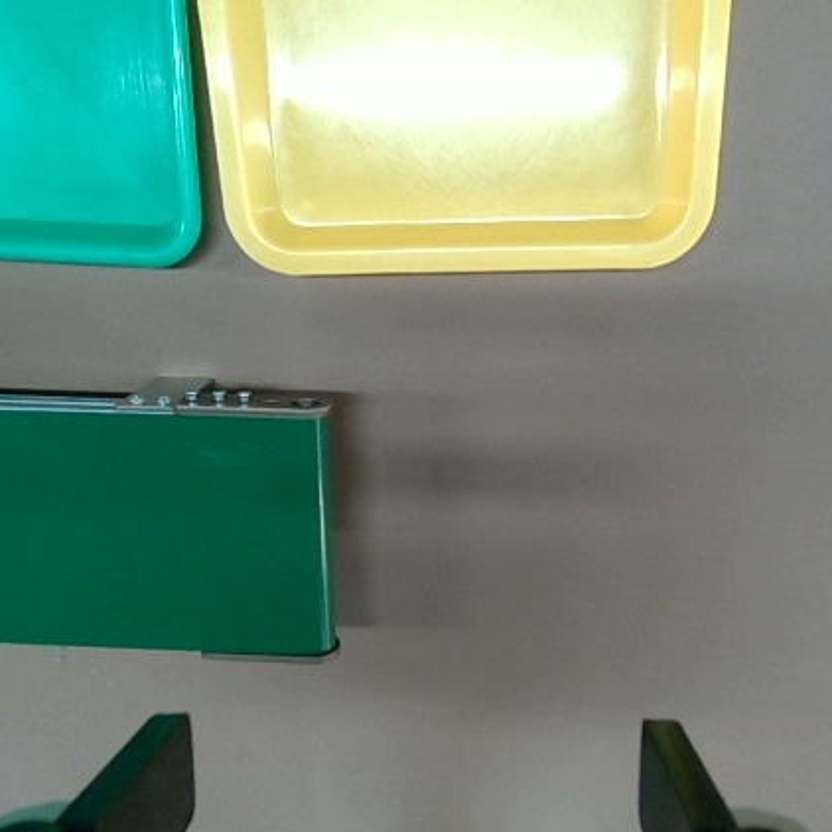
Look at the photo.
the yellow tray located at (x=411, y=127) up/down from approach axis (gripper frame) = Up by 213 mm
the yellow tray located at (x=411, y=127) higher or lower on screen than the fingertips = Higher
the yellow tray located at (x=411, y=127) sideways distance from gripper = Left by 21 mm
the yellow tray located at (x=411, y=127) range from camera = 420 mm
